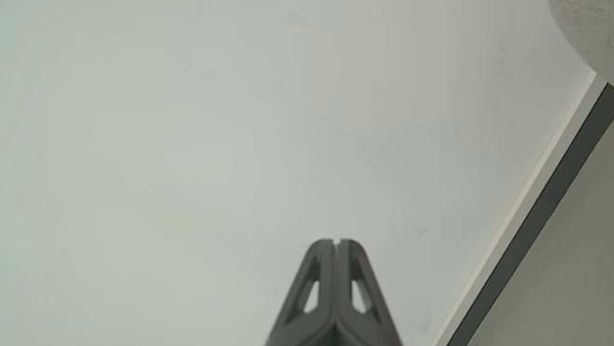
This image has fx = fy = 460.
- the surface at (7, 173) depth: 665 millimetres.
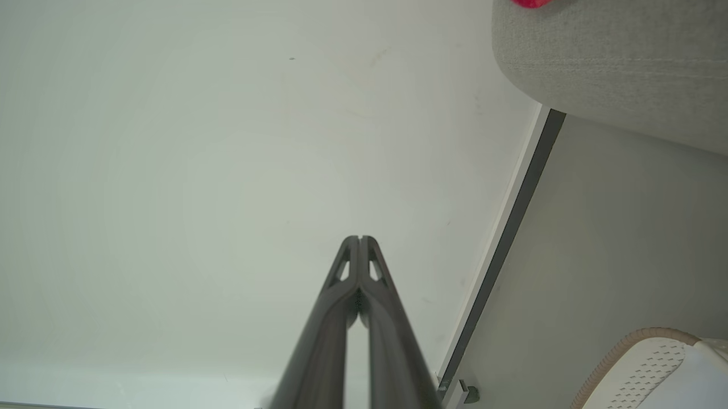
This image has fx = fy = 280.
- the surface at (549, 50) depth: 230 millimetres.
